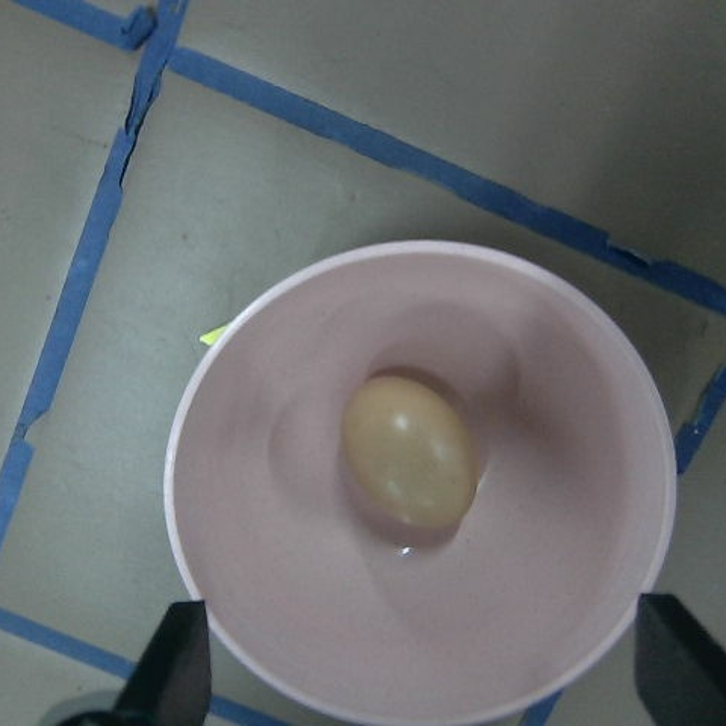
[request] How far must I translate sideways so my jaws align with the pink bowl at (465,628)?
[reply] right 2.2 cm
